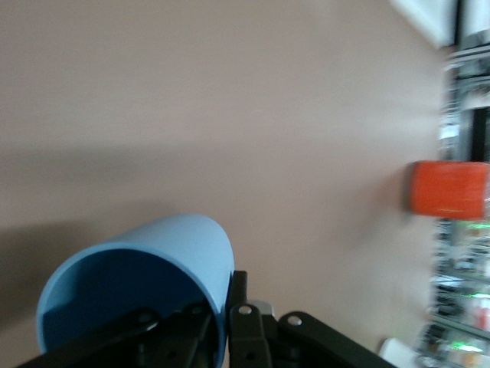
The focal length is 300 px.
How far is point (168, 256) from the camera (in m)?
0.115
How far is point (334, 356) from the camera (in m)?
0.093
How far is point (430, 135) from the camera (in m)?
1.047
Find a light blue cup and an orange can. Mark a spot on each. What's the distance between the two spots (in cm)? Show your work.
Light blue cup: pixel (151, 277), depth ~ 19.2 cm
Orange can: pixel (449, 189), depth ~ 82.4 cm
Offset in the image plane ~ 63.1 cm
Depth offset = 82.4 - 19.2 = 63.2 cm
Total distance = sqrt(offset in the image plane**2 + depth offset**2) = sqrt(63.1**2 + 63.2**2) = 89.3 cm
